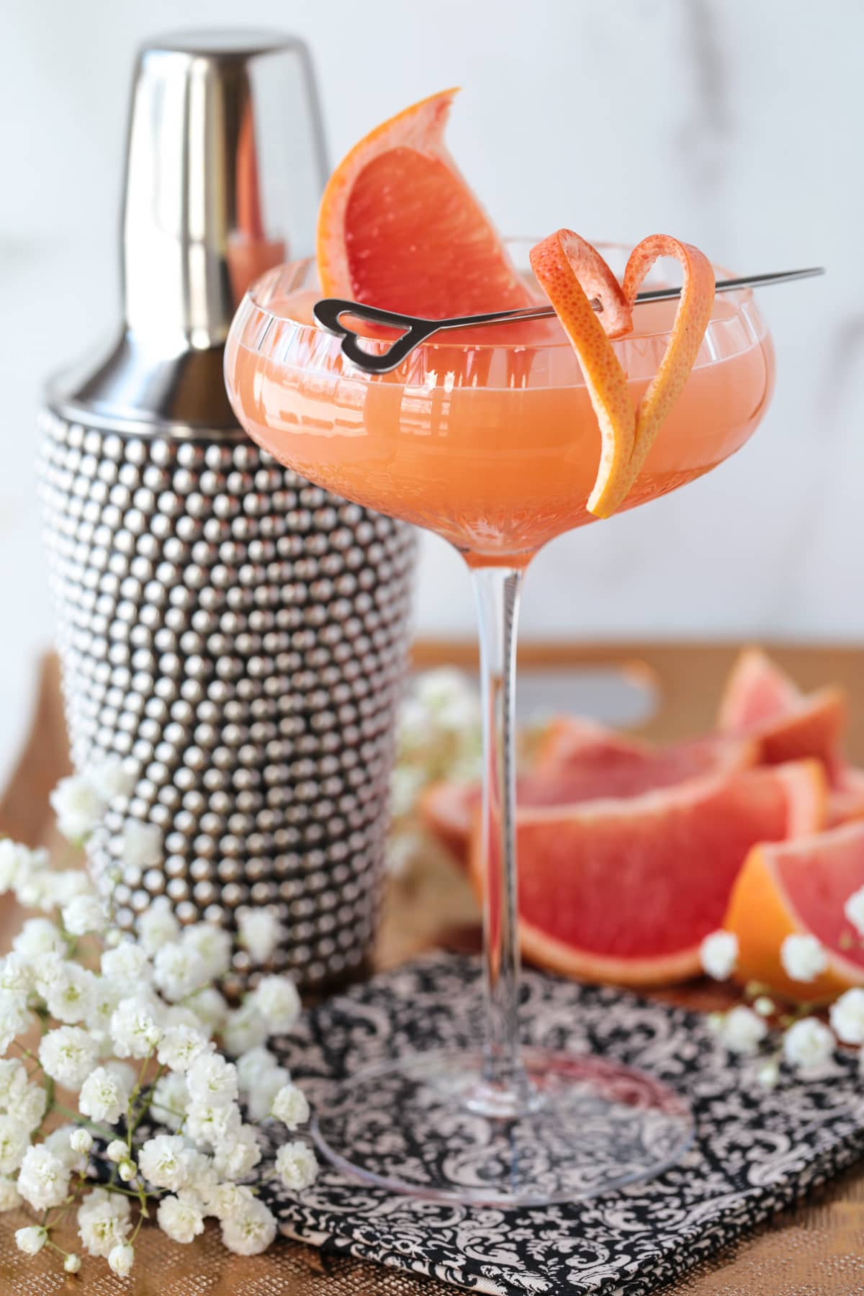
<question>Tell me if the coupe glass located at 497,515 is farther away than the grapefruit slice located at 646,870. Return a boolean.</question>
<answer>False</answer>
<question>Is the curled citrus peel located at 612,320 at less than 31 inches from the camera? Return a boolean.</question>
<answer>True</answer>
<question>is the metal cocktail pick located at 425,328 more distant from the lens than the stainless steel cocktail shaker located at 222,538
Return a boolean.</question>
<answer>False</answer>
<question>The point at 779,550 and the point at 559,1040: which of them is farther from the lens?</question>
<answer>The point at 779,550.</answer>
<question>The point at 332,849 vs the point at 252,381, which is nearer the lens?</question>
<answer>The point at 252,381.</answer>
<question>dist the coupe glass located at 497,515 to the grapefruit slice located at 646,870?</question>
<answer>Approximately 6.2 inches.</answer>
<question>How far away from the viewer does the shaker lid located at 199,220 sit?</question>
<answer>Approximately 21.7 inches.</answer>
